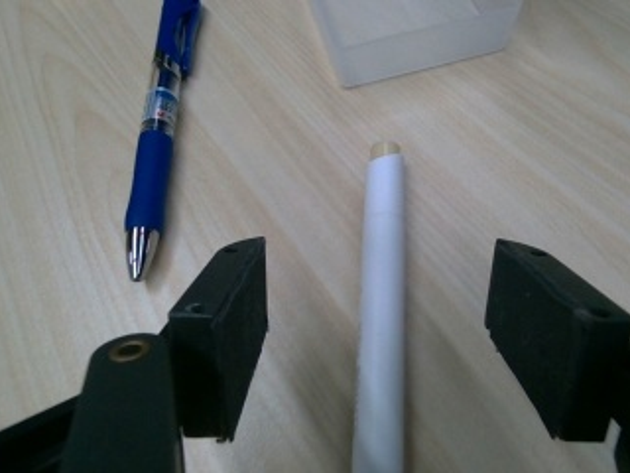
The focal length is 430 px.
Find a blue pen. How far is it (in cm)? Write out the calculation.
Position in the image: (158, 127)
Edge pixels: (141, 136), (172, 141)
Apparent size = sqrt((172 - 141)^2 + (141 - 136)^2) = 31 px
Actual size ≈ 1.0 cm
Distance from the camera = focal length * actual size / apparent size = 430 * 1.0 / 31 = 13.9 cm
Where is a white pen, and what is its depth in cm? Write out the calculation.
Position in the image: (382, 296)
Edge pixels: (360, 307), (403, 307)
Apparent size = 403 - 360 = 43 px
Actual size ≈ 1.2 cm
Distance from the camera = focal length * actual size / apparent size = 430 * 1.2 / 43 = 12.0 cm
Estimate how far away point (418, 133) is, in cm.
15.6
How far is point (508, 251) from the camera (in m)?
0.090
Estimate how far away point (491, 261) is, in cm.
13.3
